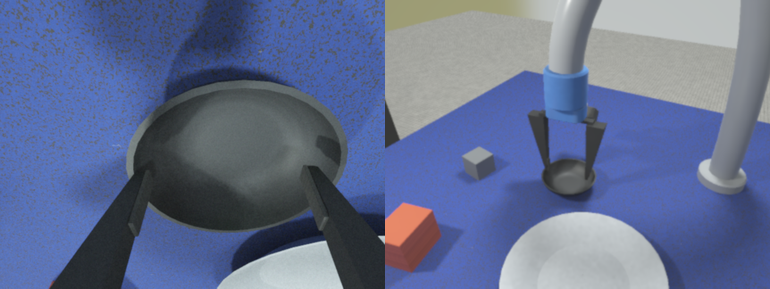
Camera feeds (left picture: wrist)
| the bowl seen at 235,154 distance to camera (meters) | 0.133 |
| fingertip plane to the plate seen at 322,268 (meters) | 0.026 |
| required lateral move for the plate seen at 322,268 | right |
